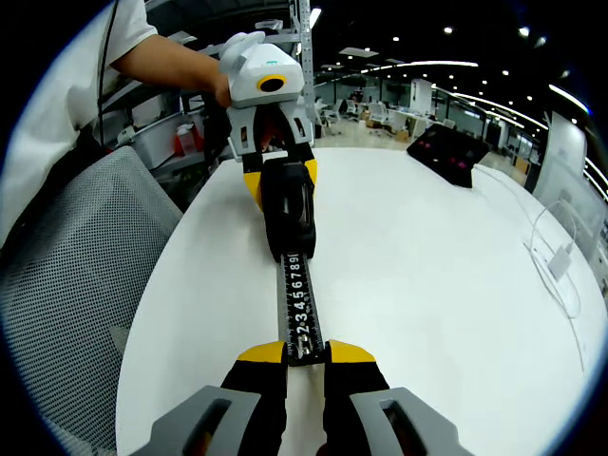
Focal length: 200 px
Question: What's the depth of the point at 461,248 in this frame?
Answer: It's 18.9 cm away.

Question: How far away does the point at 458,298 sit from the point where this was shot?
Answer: 14.3 cm, roughly.

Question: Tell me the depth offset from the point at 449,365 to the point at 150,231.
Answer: The point at 150,231 is 13.2 cm farther back.

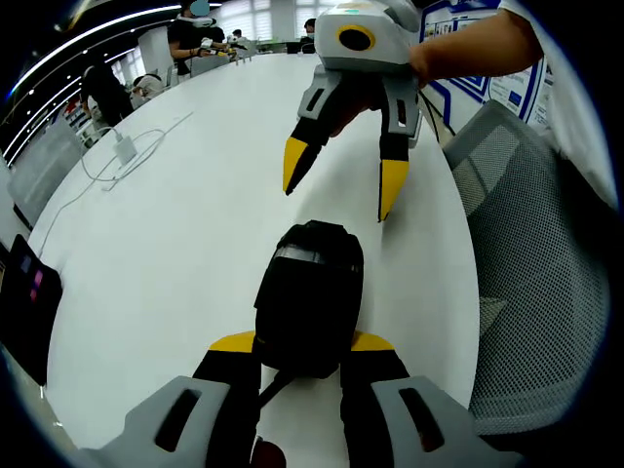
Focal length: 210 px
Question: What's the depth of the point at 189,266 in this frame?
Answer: It's 17.5 cm away.

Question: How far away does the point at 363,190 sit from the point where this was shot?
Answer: 23.0 cm, roughly.

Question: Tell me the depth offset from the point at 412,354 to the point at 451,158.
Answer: The point at 451,158 is 16.4 cm farther back.

